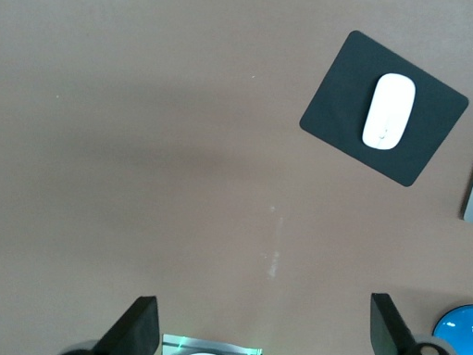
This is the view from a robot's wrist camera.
Do you know how wide the mouse at (388, 111) is? Measure in centimeters. Don't use digits. -> six centimetres
Whats the length of the mouse at (388, 111)
Measure in centimeters. Don't use digits. -> eleven centimetres
What's the depth to the mouse at (388, 111)? Measure in centimeters. Don't use digits. -> fifty-three centimetres
